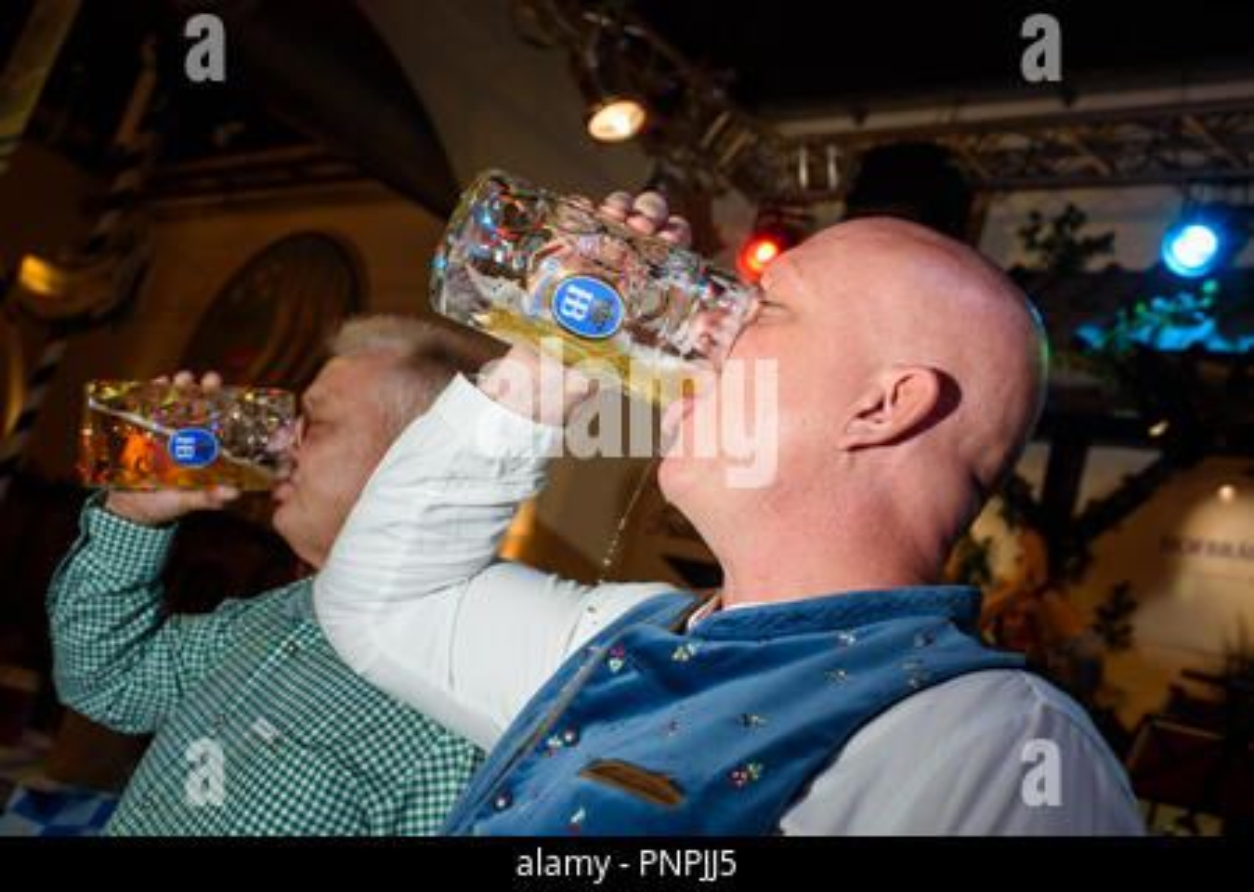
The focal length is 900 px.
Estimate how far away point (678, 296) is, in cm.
63.4
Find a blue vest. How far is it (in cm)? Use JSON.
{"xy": [714, 714], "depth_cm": 45.1}
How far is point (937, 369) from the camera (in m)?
0.535
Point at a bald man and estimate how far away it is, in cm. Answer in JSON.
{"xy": [790, 603], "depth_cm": 49.2}
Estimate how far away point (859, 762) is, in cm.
41.2
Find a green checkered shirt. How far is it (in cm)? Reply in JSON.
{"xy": [238, 703], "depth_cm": 76.8}
